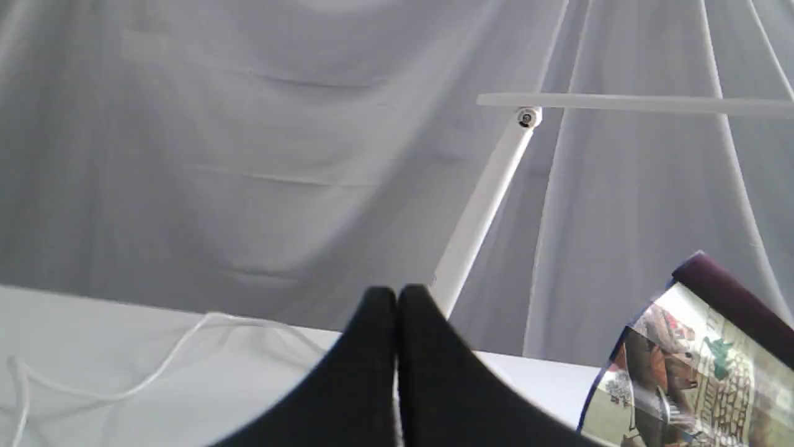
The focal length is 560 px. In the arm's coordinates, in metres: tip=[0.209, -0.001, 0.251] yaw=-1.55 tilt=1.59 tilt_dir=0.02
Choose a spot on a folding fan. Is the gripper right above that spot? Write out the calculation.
Folding fan: at (695, 365)
Where the gripper would land: below the image
Gap right in the image: about 0.249 m
Gap up in the image: about 0.237 m
Image right, in the arm's axes = (cos(yaw), sin(yaw)) = (cos(-1.55), sin(-1.55)) = (0.021, -1.000)
Image up, in the arm's axes = (-sin(yaw), cos(yaw)) = (1.000, 0.021)
Move = gap right * image right + gap up * image up = 0.249 * (0.021, -1.000) + 0.237 * (1.000, 0.021) = (0.242, -0.244) m
Goal = tip + move = (0.209, -0.001) + (0.242, -0.244) = (0.451, -0.245) m
Distance to move = sqrt(0.242^2 + (-0.244)^2) = 0.344 m
Lined up (within 0.02 m)? 0.344 >= 0.02, so no
